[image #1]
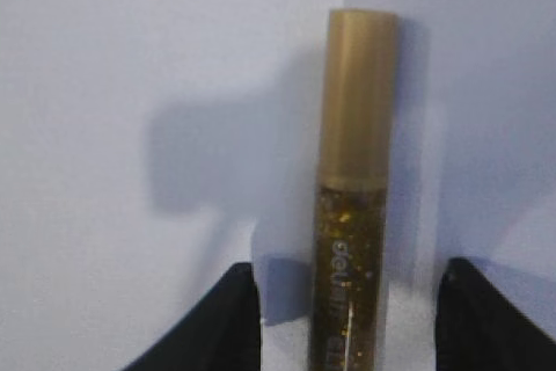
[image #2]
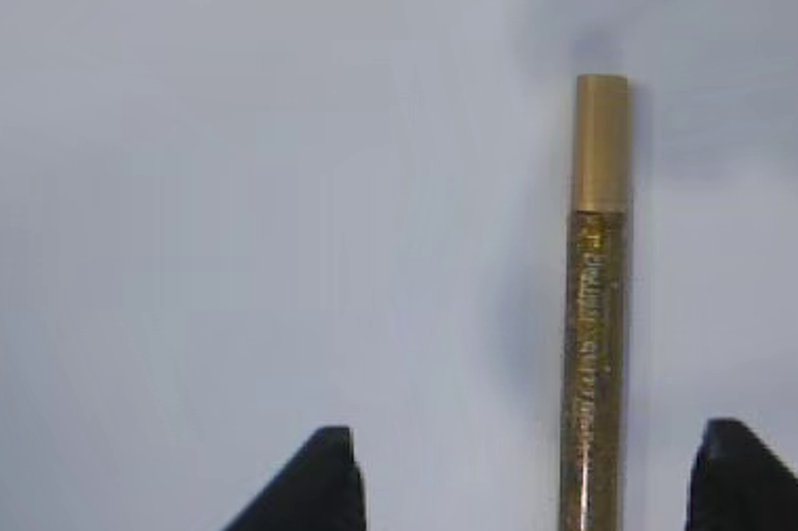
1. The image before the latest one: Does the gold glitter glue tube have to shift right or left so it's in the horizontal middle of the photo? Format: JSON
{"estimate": "left"}
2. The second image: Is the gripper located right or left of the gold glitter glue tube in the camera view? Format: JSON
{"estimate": "left"}
